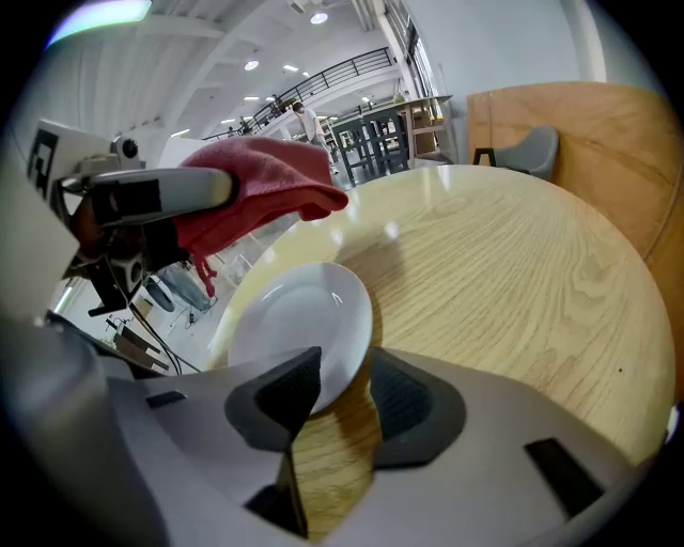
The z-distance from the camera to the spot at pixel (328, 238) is 9 inches.
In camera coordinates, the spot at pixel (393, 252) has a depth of 7 inches.
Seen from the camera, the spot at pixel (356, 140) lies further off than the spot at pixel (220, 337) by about 66 inches.
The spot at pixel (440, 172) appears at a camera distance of 11 inches.
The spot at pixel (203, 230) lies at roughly 4 inches from the camera.
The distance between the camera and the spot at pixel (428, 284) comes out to 5 inches.
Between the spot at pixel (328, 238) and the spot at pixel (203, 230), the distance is 7 inches.
